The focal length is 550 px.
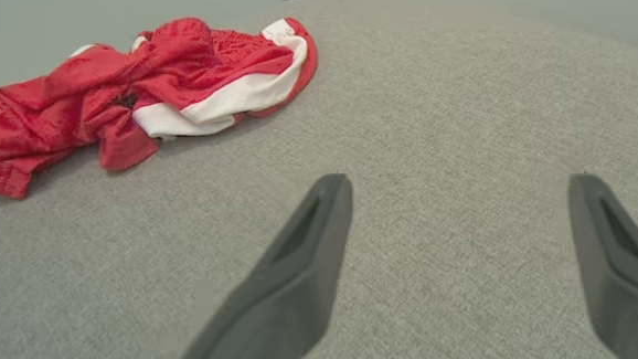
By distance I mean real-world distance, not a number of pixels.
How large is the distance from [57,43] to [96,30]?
58 millimetres

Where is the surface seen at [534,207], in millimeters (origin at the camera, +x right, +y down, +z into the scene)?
(106, 14, 257)

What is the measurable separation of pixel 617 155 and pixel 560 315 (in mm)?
109

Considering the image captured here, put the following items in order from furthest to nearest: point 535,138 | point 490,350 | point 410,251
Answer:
point 535,138, point 410,251, point 490,350

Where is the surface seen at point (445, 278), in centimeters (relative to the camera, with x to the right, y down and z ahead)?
(5.6, 4.5, 24.2)

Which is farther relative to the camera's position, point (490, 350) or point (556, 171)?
point (556, 171)

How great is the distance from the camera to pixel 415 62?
15.73 inches

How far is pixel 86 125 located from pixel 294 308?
1.056 feet

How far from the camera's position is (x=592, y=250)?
8.4cm

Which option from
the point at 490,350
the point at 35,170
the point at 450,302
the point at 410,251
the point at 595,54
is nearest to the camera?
the point at 490,350

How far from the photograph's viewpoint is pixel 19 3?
32.57 inches

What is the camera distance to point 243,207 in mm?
321

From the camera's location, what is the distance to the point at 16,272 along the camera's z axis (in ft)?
1.130

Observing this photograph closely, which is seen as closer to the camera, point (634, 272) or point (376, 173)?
point (634, 272)

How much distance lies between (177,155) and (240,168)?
0.055m

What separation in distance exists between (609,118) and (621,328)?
26.0 cm

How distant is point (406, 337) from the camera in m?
0.226

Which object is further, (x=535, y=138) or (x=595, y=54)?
(x=595, y=54)

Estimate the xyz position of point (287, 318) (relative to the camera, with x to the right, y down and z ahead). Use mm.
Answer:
(-4, 20, 82)

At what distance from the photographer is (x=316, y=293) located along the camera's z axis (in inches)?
3.47

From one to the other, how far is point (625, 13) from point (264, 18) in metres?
0.456

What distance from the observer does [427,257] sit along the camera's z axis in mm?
253

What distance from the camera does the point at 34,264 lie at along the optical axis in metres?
0.344
